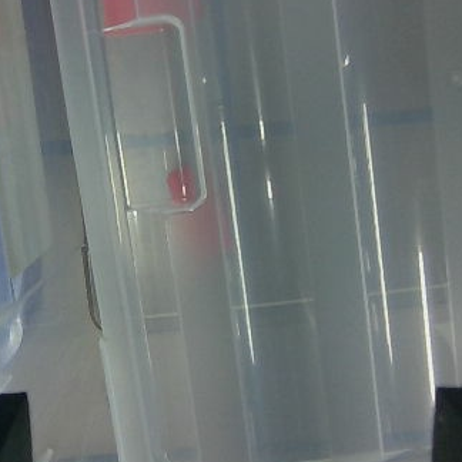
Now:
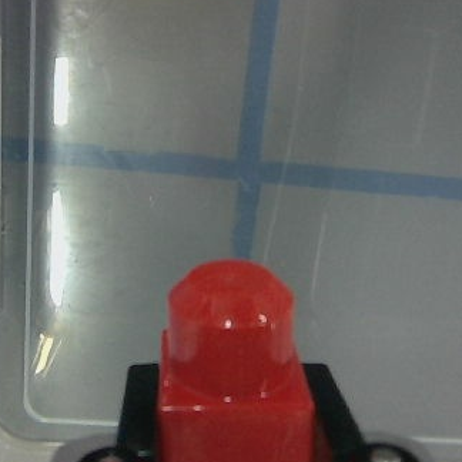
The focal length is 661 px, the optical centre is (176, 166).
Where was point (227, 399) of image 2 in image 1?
moved
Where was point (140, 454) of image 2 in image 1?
on the gripper
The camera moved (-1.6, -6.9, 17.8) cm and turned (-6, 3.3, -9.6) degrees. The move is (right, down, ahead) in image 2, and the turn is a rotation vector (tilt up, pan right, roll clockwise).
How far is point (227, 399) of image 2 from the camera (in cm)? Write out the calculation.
In image 1: it moved, so can't triangulate
Depth ~ 13.2 cm
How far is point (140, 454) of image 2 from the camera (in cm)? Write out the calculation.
In image 1: it moves with the camera, so can't triangulate
Depth ~ 11.8 cm
